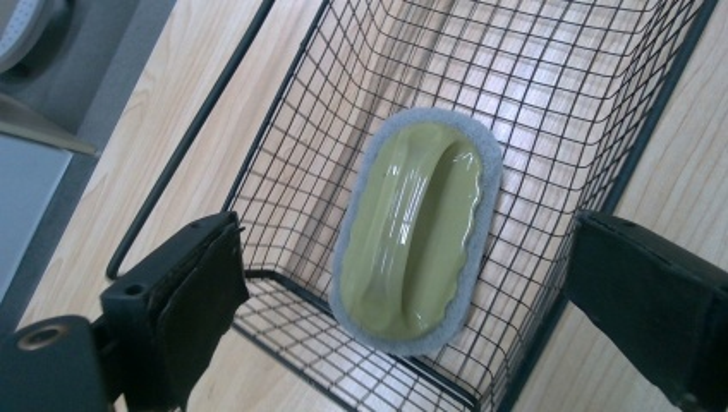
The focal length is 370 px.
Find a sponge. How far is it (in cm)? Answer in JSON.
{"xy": [416, 224], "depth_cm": 18.2}
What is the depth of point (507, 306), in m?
0.204
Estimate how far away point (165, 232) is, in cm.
29.8
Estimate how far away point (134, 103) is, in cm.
33.2
